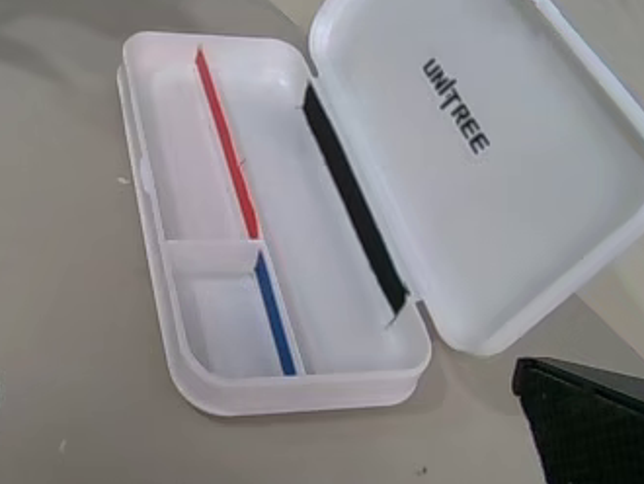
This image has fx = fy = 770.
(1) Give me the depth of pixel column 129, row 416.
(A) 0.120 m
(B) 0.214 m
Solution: B
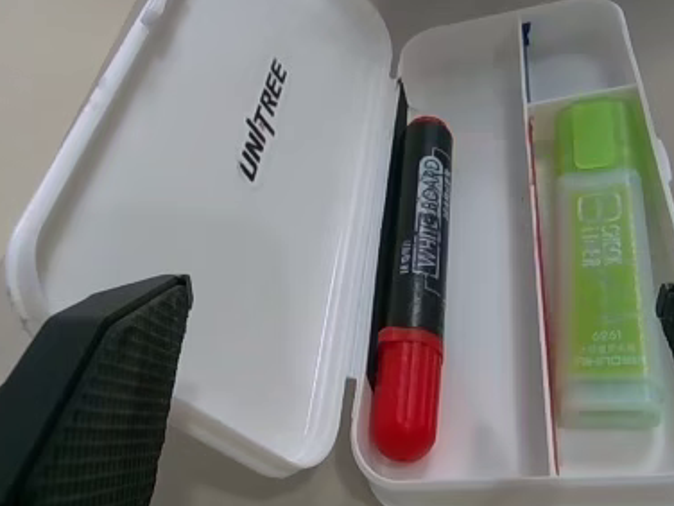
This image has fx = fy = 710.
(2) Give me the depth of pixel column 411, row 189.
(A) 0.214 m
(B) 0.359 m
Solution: A
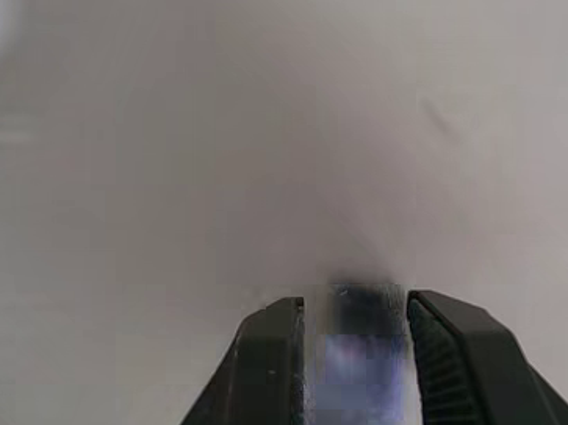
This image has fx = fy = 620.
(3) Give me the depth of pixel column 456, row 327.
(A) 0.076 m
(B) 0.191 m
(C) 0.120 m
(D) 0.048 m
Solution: A
